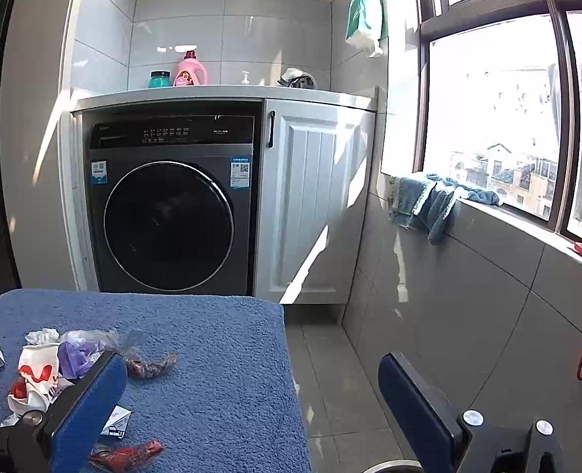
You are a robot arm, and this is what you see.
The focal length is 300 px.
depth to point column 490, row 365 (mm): 461
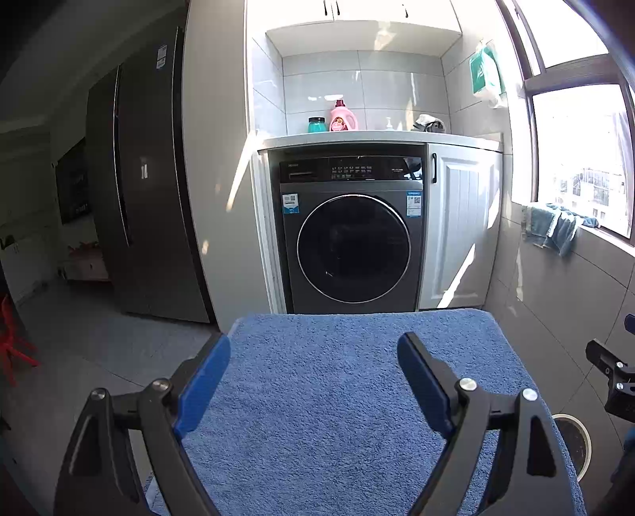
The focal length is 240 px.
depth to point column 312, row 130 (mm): 1332
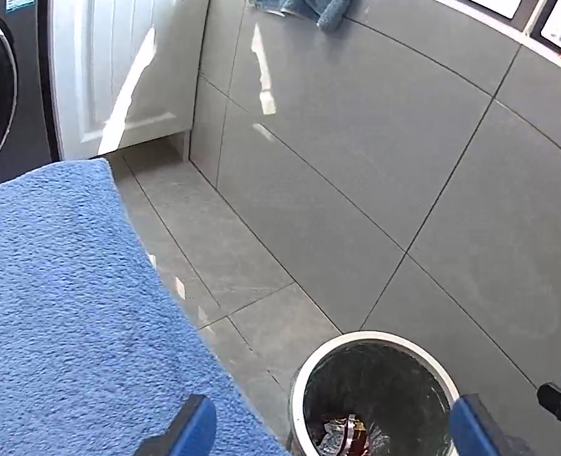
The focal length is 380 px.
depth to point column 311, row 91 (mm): 687
